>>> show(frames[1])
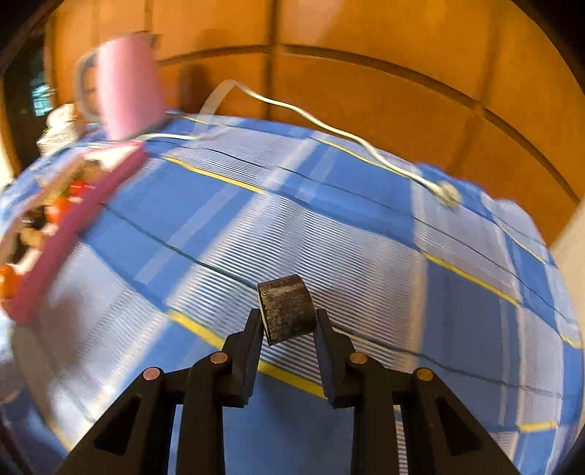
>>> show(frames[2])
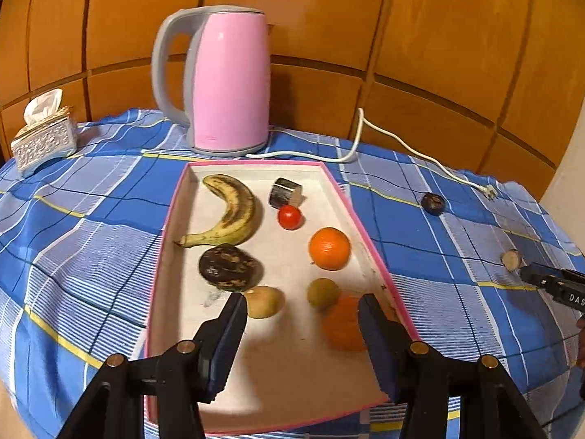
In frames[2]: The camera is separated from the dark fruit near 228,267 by 18.3 cm.
